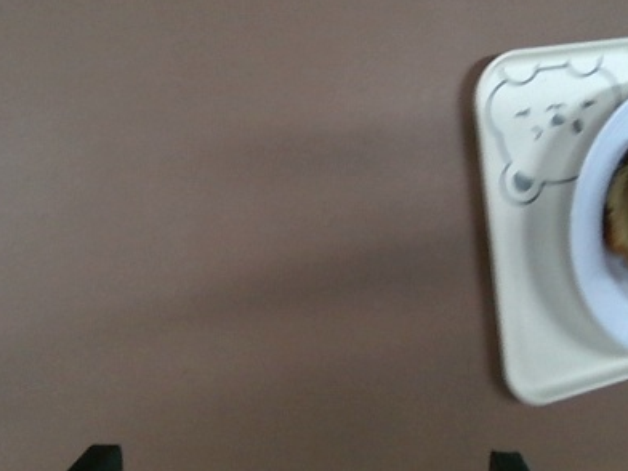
- the spot at pixel [311, 289] z distance from camera: 42.8 centimetres
- the spot at pixel [406, 438] distance from lens: 45.7 centimetres
- the spot at pixel [221, 24] z-depth: 39.8 centimetres
